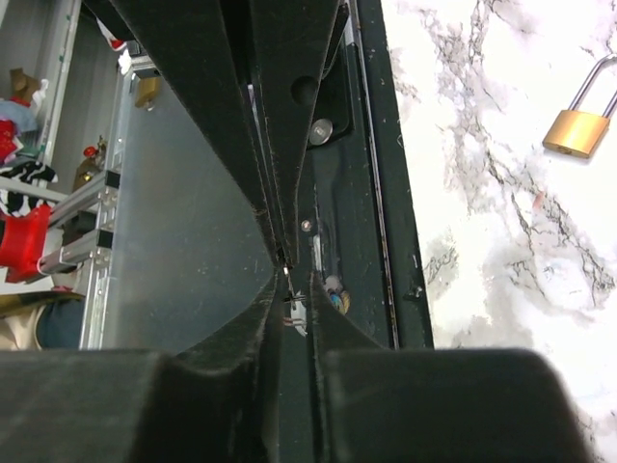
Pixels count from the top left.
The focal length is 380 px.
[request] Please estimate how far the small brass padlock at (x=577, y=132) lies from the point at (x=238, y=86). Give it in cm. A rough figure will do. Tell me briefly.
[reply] Roughly 25 cm.
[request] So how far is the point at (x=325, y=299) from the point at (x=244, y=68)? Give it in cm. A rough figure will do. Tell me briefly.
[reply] Somewhere around 7 cm.
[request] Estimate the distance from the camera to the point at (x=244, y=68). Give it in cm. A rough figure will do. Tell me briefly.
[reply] That's 10 cm.
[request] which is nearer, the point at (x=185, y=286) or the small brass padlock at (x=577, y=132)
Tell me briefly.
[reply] The small brass padlock at (x=577, y=132) is nearer the lens.
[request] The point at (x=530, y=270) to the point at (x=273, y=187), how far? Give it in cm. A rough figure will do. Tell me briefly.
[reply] Approximately 21 cm.
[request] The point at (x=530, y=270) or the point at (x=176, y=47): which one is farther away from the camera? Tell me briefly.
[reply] The point at (x=530, y=270), by depth.
